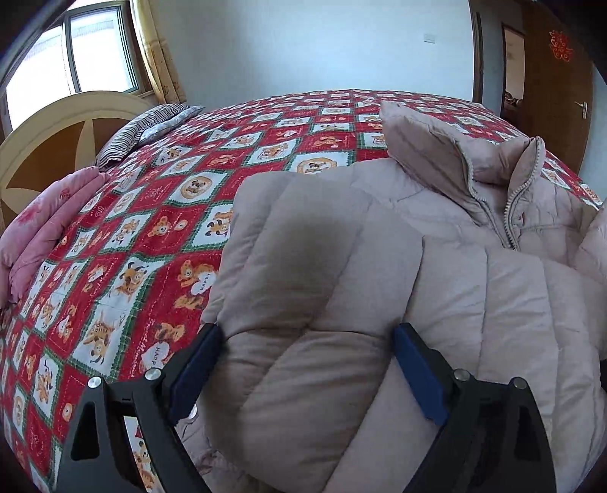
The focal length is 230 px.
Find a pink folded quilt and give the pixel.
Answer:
(44, 230)

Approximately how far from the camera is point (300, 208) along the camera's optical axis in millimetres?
121

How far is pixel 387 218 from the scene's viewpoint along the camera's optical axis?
0.132 m

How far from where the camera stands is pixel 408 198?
0.576 feet

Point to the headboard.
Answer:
(46,144)

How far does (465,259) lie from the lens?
0.406 ft

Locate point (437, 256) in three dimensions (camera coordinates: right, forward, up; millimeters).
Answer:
(80, 126, 3)

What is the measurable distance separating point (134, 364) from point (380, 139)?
1.410ft

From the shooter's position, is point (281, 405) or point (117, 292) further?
point (117, 292)

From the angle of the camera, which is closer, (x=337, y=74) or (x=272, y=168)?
(x=272, y=168)

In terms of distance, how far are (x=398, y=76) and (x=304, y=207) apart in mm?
2075

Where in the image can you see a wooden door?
(550, 95)

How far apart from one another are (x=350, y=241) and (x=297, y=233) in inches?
1.08

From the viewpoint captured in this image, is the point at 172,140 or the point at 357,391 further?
the point at 172,140

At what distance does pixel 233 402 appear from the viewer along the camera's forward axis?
0.083m

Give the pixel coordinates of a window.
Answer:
(68, 57)

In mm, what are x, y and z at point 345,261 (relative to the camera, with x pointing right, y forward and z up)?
(19, 114, 0)

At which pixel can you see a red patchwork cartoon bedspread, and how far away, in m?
(152,212), 0.299 m

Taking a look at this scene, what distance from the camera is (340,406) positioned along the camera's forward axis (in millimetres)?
80

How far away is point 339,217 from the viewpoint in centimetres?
12.2

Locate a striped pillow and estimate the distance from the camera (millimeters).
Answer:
(137, 133), 768 millimeters

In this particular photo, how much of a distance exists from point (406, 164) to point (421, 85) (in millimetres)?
2006

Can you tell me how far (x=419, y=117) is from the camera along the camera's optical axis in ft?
0.524
